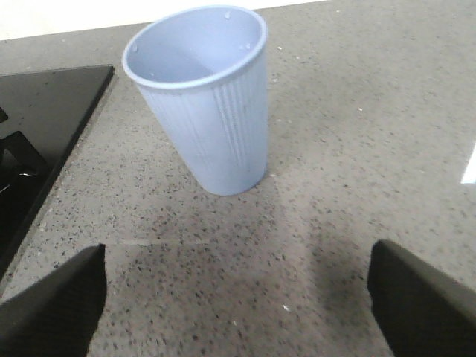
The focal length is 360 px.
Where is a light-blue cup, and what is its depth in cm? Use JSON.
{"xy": [195, 63], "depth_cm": 25.1}
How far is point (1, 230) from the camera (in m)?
0.270
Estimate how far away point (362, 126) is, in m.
0.288
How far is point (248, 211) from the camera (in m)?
0.252
